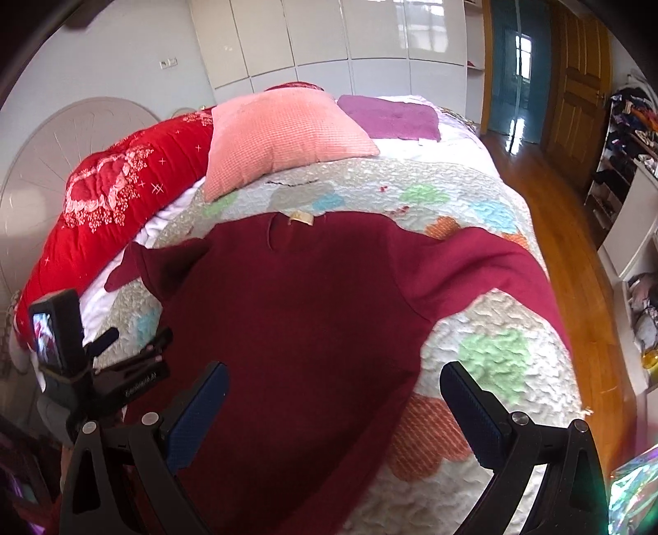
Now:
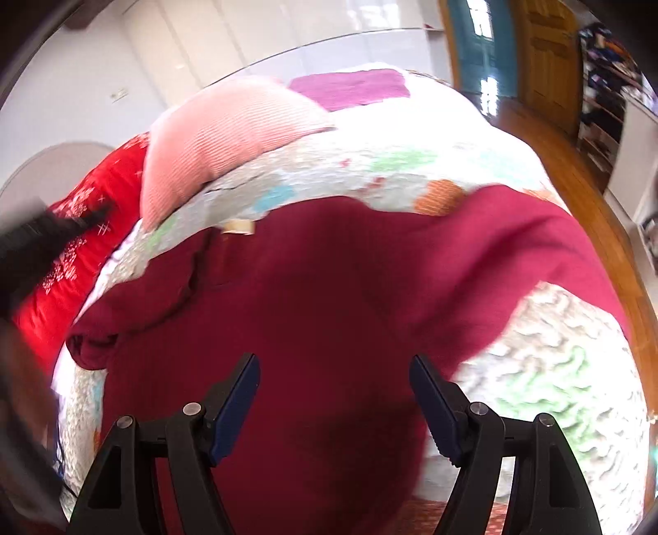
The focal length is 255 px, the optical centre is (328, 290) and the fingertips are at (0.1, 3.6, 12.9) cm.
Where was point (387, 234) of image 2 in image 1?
[406, 243]
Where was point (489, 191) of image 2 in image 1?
[472, 229]
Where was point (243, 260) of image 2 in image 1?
[303, 243]
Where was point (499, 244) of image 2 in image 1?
[471, 261]
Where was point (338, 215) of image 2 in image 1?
[377, 226]
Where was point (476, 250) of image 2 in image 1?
[456, 261]
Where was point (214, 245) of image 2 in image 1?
[279, 226]
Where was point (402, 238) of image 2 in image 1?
[414, 247]
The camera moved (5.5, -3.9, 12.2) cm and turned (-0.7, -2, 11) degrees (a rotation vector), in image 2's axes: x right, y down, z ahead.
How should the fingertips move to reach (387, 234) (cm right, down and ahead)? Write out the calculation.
Same point in image 1: (406, 243)
Lens distortion: too large to triangulate
Depth by eye ~ 19.5 cm
Right of the camera ~ 4.7 cm
Down from the camera ~ -4.5 cm
Offset = (right, down, depth) - fingertips = (4.7, -4.5, 19.5) - (0.1, 3.6, 12.9) = (4.6, -8.1, 6.6) cm
Would the fingertips close on that exact spot? no
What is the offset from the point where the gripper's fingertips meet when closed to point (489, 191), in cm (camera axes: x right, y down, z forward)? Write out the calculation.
Same point in image 1: (472, 229)
Lens distortion: too large to triangulate
Depth by eye ~ 16.6 cm
Right of the camera ~ 13.1 cm
Down from the camera ~ -8.1 cm
Offset = (right, down, depth) - fingertips = (13.1, -8.1, 16.6) - (0.1, 3.6, 12.9) = (13.0, -11.7, 3.7) cm
Would the fingertips close on that exact spot? no
